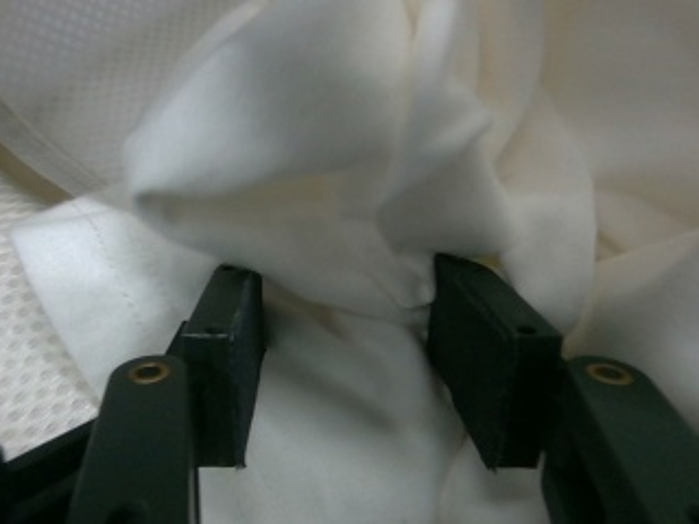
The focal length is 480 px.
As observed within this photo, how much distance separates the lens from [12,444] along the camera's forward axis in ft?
0.28

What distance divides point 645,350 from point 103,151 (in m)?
0.16

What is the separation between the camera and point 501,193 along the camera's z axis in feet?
0.32

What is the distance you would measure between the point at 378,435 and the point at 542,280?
46 mm

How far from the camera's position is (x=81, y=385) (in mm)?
91

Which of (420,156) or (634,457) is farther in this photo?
(420,156)

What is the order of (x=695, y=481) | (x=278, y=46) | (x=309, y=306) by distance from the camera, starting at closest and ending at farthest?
(x=695, y=481) < (x=278, y=46) < (x=309, y=306)

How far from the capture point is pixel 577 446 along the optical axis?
6.5 centimetres

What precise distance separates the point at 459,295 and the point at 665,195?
0.10m

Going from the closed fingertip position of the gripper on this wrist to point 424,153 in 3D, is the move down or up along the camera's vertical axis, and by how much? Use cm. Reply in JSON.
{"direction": "up", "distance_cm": 2.6}

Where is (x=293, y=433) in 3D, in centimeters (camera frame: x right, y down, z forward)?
(-1.1, 3.4, 9.3)

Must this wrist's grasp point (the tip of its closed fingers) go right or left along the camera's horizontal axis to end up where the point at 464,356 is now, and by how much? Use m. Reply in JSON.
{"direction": "right", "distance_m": 0.022}

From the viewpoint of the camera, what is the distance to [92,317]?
0.308ft

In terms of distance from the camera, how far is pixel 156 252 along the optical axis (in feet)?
0.34

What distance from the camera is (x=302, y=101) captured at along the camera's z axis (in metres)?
0.08

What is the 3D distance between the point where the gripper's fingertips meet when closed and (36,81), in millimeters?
120

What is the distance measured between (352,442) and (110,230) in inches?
2.79

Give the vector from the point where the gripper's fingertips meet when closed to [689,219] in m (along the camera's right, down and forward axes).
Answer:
(0.104, -0.019, 0.040)

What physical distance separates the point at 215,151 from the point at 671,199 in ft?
0.46

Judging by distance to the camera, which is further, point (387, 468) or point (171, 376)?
point (387, 468)

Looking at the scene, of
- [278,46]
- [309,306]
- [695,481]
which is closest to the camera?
[695,481]

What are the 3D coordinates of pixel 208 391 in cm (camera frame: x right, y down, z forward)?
(-2.2, 2.0, 7.3)

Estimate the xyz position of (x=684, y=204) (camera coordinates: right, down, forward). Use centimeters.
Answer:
(10.1, -1.8, 15.3)

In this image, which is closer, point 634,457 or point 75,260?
point 634,457

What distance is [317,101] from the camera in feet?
0.27

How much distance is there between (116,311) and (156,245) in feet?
0.06

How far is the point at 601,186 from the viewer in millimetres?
160
